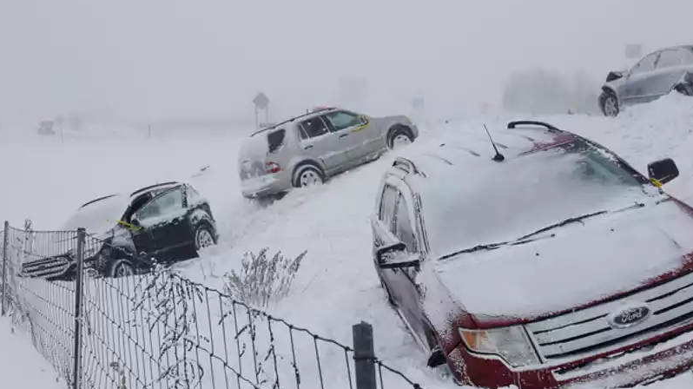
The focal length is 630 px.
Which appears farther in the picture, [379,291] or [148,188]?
[148,188]

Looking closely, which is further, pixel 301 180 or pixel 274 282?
pixel 301 180

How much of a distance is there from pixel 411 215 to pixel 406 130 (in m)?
11.2

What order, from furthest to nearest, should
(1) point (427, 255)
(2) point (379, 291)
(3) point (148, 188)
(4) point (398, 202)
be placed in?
(3) point (148, 188), (2) point (379, 291), (4) point (398, 202), (1) point (427, 255)

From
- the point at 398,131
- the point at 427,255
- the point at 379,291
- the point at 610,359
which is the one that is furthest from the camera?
the point at 398,131

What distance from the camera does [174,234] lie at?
479 inches

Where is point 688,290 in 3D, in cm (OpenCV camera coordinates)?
(202, 57, 364)

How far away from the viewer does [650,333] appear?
11.7 feet

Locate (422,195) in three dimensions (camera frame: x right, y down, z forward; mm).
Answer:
(637, 11, 5258)

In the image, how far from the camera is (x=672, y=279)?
3.65 metres

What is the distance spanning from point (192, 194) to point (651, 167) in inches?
391

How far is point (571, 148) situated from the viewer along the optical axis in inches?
211

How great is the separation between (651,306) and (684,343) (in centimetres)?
26

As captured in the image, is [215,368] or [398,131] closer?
[215,368]

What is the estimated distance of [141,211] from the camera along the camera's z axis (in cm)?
1189

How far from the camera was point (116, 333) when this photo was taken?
641cm

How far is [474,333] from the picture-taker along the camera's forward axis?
377 cm

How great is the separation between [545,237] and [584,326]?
35.5 inches

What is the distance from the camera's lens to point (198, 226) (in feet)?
41.8

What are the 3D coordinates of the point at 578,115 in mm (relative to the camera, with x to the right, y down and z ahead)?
(5296, -1792, 14186)

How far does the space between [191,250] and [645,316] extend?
10056mm

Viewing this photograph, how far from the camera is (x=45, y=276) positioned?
6872 mm

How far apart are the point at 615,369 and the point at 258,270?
502 centimetres
